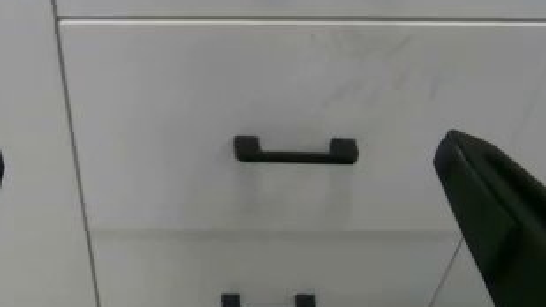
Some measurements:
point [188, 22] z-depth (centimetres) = 42.0
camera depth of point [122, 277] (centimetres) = 58.4
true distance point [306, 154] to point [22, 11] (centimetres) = 24.9
